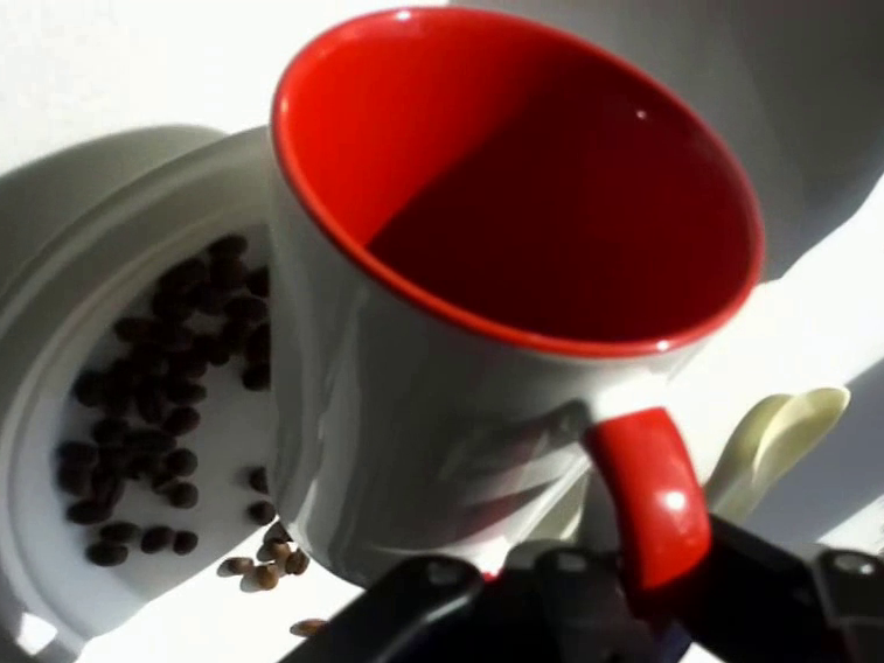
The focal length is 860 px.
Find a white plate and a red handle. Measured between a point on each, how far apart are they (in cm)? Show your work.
White plate: at (152, 628), depth ~ 30.2 cm
Red handle: at (634, 445), depth ~ 13.1 cm
Difference across the image ~ 15.3 cm
Depth difference = 30.2 - 13.1 = 17.1 cm
Straight-line distance = sqrt(difference across the image**2 + depth difference**2) = sqrt(15.3**2 + 17.1**2) = 22.9 cm
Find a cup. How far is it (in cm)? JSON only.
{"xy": [515, 229], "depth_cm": 17.9}
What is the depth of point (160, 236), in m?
0.21
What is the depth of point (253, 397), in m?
0.26
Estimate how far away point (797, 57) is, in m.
0.27
